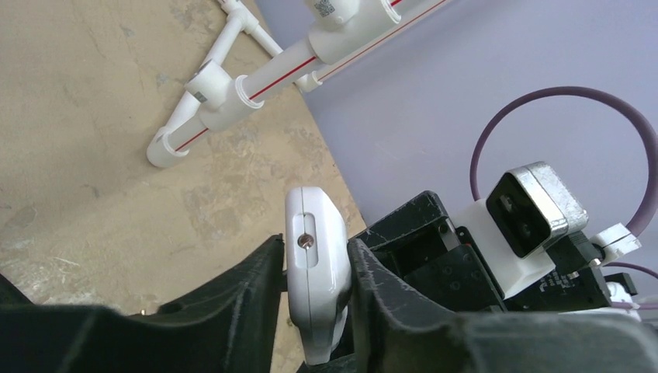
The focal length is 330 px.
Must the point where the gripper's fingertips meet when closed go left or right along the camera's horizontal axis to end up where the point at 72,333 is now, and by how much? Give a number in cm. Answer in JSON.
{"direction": "left", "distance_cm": 1.8}

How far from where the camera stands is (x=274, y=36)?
30.30 inches

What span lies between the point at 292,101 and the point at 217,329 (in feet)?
2.206

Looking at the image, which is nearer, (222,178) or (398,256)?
(398,256)

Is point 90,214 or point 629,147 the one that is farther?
point 629,147

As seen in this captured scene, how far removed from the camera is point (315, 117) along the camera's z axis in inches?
31.23

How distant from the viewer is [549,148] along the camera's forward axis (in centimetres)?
62.6

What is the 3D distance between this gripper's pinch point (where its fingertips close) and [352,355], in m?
0.072

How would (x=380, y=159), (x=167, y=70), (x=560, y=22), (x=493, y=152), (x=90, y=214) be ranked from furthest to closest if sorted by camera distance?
(x=380, y=159), (x=493, y=152), (x=560, y=22), (x=167, y=70), (x=90, y=214)

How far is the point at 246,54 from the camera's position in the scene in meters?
0.624

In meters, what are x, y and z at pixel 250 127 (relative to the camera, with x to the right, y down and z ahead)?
(-0.144, -0.106, 0.570)

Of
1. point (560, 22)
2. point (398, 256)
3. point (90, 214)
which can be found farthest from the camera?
point (560, 22)

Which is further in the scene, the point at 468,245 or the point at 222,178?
the point at 222,178

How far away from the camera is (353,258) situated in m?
0.117

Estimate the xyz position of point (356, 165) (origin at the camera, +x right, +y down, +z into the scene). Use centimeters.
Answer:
(5.3, -5.7, 79.5)

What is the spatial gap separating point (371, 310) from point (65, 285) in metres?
0.341

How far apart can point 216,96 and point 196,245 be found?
8.01 inches

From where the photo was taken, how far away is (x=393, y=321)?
0.064 metres

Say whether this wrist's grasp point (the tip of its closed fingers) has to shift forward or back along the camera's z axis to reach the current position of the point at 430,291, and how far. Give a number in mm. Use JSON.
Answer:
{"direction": "forward", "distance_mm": 58}

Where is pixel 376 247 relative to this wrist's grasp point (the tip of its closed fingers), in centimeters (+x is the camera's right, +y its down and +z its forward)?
(3.5, 1.2, 6.2)

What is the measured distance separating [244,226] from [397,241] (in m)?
0.326

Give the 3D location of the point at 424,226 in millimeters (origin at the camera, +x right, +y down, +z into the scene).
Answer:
(57, 23, 208)

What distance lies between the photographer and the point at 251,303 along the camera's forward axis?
89 millimetres

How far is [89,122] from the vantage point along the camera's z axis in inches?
14.31

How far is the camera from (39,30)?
354 mm

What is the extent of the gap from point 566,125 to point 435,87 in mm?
246

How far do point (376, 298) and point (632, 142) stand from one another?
72.0 centimetres
